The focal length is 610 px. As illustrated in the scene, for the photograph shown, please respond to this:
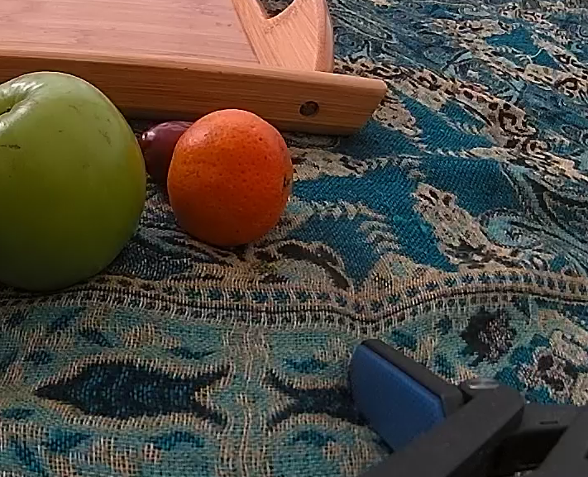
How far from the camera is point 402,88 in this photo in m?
0.314

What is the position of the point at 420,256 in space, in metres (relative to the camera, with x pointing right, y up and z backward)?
(0.042, -0.006, -0.201)

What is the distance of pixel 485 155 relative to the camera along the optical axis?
276 mm

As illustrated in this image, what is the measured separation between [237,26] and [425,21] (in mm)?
181

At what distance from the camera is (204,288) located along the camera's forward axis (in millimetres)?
167

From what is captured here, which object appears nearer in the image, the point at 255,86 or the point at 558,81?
the point at 255,86

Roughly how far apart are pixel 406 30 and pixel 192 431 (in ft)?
1.158

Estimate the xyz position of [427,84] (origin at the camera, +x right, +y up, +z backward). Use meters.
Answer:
(0.077, 0.083, -0.332)

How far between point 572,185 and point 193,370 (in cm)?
20.8

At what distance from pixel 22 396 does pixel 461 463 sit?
97 millimetres

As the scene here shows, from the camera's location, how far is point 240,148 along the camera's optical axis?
0.175 meters

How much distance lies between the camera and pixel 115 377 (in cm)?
13.6

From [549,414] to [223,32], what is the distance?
273mm

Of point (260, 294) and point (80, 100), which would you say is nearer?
point (80, 100)

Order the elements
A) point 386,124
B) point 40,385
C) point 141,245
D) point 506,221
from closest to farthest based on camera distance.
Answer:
1. point 40,385
2. point 141,245
3. point 506,221
4. point 386,124

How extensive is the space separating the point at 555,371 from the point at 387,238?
0.231 ft

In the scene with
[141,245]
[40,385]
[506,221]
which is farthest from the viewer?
[506,221]

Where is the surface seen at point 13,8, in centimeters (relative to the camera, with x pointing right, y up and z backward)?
(-14.6, 12.4, -29.0)

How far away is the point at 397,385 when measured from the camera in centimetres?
11.9

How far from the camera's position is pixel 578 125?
1.106 feet

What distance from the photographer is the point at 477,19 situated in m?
0.465

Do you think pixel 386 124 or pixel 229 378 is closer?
pixel 229 378

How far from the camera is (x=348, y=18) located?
0.386 metres
